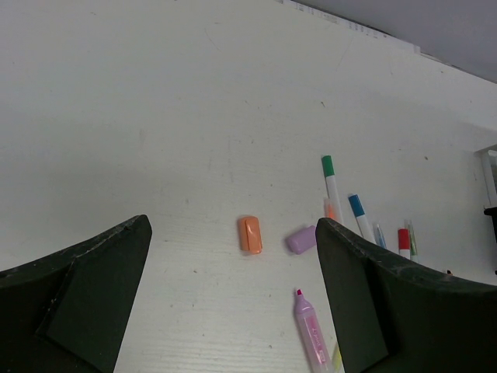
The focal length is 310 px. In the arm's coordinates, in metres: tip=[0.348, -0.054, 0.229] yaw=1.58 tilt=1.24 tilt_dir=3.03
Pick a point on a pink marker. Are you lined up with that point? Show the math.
Pink marker: pixel (306, 316)
Where the gripper would land if lowered straight down: (173, 263)
Offset right in the picture ≈ 0.157 m
Offset up in the picture ≈ -0.056 m
Picture right, in the arm's axes = (cos(yaw), sin(yaw)) = (cos(1.58), sin(1.58)) = (-0.009, 1.000)
Picture up, in the arm's axes = (-sin(yaw), cos(yaw)) = (-1.000, -0.009)
Move = offset right × picture right + offset up × picture up = 0.157 × (-0.009, 1.000) + (-0.056) × (-1.000, -0.009) = (0.055, 0.158) m
New position = tip + move = (0.348, -0.054) + (0.055, 0.158) = (0.403, 0.104) m
Length of the move = √(0.055² + 0.158²) = 0.167 m
Lined up (within 0.02 m)? 0.167 ≥ 0.02, so no
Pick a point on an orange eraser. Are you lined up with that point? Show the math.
Orange eraser: pixel (249, 231)
Where the gripper would land if lowered straight down: (173, 263)
Offset right in the picture ≈ 0.083 m
Offset up in the picture ≈ 0.039 m
Picture right, in the arm's axes = (cos(yaw), sin(yaw)) = (cos(1.58), sin(1.58)) = (-0.009, 1.000)
Picture up, in the arm's axes = (-sin(yaw), cos(yaw)) = (-1.000, -0.009)
Move = offset right × picture right + offset up × picture up = 0.083 × (-0.009, 1.000) + 0.039 × (-1.000, -0.009) = (-0.040, 0.083) m
New position = tip + move = (0.348, -0.054) + (-0.040, 0.083) = (0.308, 0.029) m
Length of the move = √((-0.040)² + 0.083²) = 0.092 m
Lined up (within 0.02 m)? 0.092 ≥ 0.02, so no
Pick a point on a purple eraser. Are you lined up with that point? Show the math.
Purple eraser: pixel (300, 241)
Where the gripper would land if lowered straight down: (173, 263)
Offset right in the picture ≈ 0.149 m
Offset up in the picture ≈ 0.031 m
Picture right, in the arm's axes = (cos(yaw), sin(yaw)) = (cos(1.58), sin(1.58)) = (-0.009, 1.000)
Picture up, in the arm's axes = (-sin(yaw), cos(yaw)) = (-1.000, -0.009)
Move = offset right × picture right + offset up × picture up = 0.149 × (-0.009, 1.000) + 0.031 × (-1.000, -0.009) = (-0.032, 0.149) m
New position = tip + move = (0.348, -0.054) + (-0.032, 0.149) = (0.316, 0.095) m
Length of the move = √((-0.032)² + 0.149²) = 0.152 m
Lined up (within 0.02 m)? 0.152 ≥ 0.02, so no
